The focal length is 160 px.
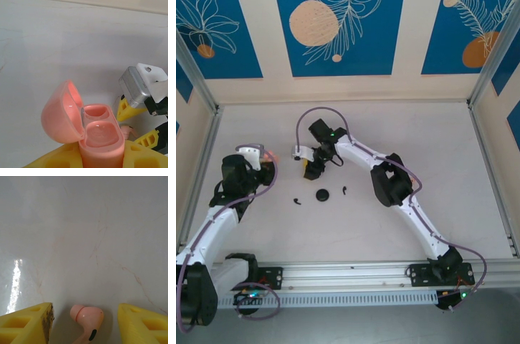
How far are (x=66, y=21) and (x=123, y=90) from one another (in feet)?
0.928

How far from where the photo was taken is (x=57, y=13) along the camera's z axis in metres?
0.412

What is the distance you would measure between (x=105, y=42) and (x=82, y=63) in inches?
3.62

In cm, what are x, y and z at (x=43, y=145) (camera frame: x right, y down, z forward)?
(-5.7, 8.7, 23.5)

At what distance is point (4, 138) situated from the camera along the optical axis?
0.233 metres

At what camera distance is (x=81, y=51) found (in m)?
0.352

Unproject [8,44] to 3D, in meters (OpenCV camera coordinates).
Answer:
(-0.143, -0.076, 0.331)

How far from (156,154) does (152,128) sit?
23.2 centimetres

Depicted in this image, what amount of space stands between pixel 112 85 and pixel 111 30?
169mm

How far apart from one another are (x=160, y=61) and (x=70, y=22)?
235 mm

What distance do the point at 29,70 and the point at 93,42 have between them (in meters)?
0.155

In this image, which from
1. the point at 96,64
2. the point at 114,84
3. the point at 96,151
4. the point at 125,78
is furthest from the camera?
the point at 96,64

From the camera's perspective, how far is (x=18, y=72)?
0.979 ft

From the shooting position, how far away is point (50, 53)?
33.5cm

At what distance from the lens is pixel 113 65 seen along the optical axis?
345 mm

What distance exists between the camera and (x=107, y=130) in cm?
7.9

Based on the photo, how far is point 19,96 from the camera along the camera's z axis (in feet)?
0.893

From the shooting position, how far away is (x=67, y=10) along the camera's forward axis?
0.426m

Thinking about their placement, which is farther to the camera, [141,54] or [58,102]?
[141,54]

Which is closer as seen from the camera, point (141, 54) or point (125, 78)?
point (125, 78)

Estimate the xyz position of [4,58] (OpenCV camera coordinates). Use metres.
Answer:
(-0.141, -0.045, 0.309)

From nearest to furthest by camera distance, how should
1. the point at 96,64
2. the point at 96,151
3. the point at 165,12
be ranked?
1. the point at 96,151
2. the point at 96,64
3. the point at 165,12

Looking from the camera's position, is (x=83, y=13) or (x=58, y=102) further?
(x=83, y=13)
